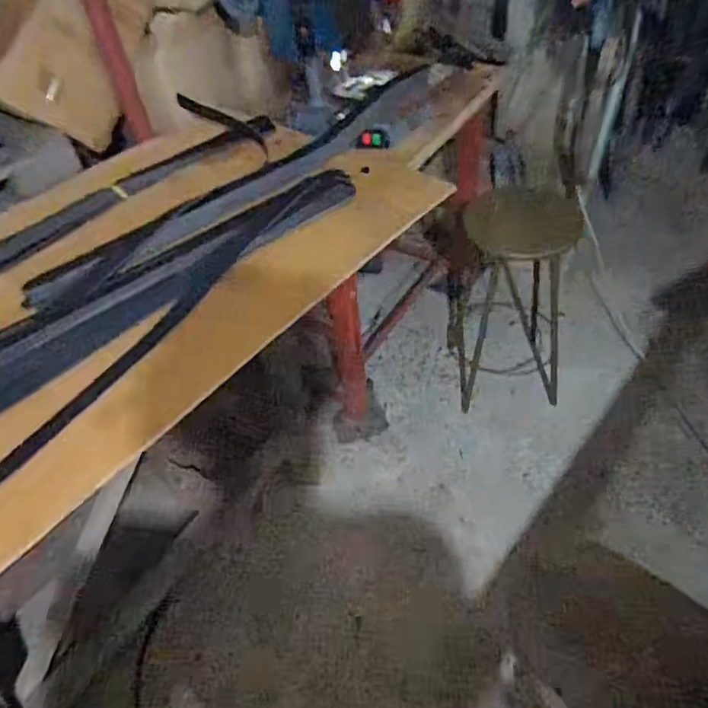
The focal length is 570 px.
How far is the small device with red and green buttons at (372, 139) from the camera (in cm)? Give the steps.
Edge pixels: (356, 140), (389, 140)
True span ≈ 7.7 cm
Apparent span = 389 − 356 = 33 px
Depth = focal length × true span / apparent span = 570 × 7.7 / 33 = 133.0 cm
